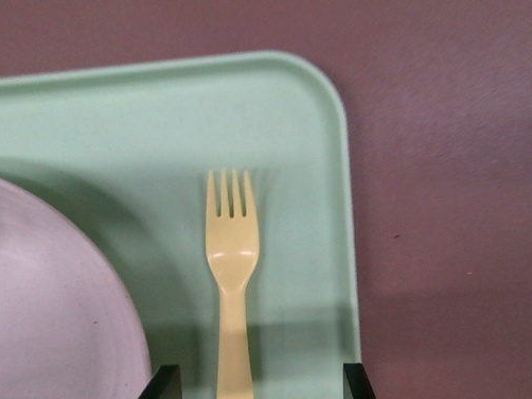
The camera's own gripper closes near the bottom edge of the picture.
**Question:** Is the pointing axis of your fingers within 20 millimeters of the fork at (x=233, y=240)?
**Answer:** No.

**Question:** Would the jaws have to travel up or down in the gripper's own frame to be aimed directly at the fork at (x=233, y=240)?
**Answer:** Up.

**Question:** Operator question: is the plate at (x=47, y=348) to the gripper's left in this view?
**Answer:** Yes.

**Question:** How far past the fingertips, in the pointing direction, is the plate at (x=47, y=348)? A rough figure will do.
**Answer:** 4 centimeters.

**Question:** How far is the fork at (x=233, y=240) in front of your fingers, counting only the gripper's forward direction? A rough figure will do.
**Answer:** 3 centimeters.

